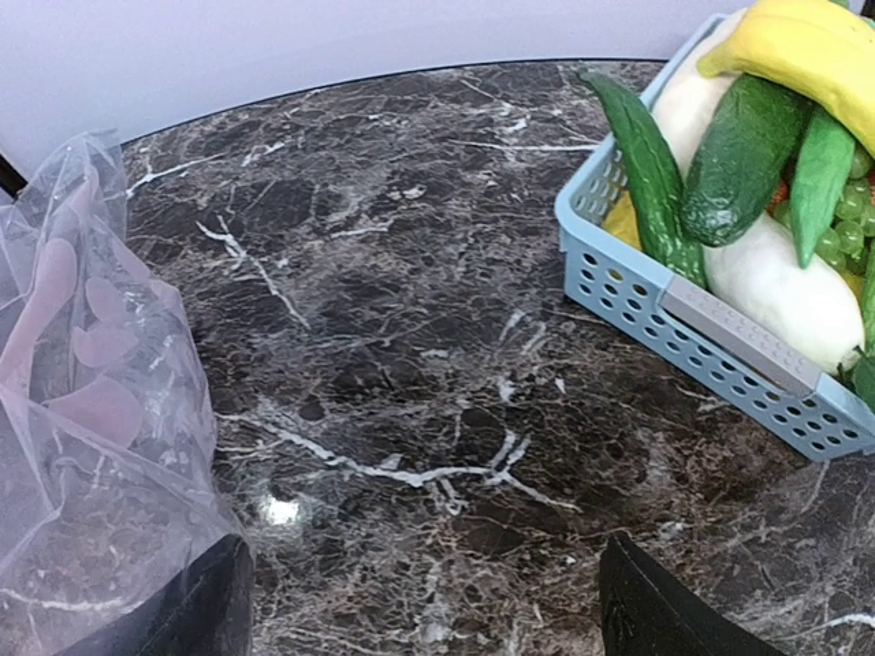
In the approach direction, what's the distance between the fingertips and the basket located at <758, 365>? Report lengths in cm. Approximately 7.9 cm
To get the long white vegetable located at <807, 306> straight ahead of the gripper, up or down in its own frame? Up
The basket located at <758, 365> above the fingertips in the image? Yes
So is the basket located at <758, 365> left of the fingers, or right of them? Right
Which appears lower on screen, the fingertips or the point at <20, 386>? The fingertips
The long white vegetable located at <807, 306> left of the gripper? No
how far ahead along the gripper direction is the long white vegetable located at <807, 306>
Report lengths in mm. Approximately 76 mm
